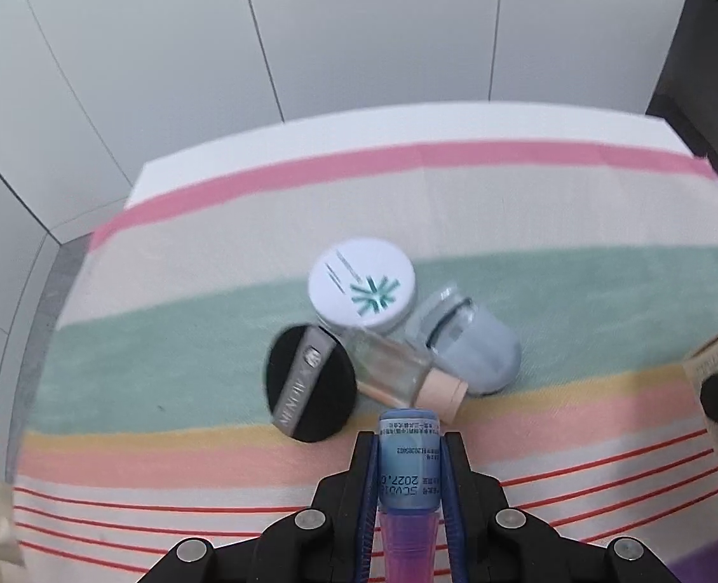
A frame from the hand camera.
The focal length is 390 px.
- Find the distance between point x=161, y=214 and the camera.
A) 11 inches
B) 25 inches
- A)
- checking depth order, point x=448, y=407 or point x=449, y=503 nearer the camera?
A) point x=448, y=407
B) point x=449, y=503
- B)
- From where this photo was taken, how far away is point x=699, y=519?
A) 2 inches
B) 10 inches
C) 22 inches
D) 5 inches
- D)
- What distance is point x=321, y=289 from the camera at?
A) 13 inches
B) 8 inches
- B)
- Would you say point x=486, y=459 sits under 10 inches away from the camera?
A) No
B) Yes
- B)
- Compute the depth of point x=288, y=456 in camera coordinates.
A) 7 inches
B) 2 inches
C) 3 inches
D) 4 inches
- A)
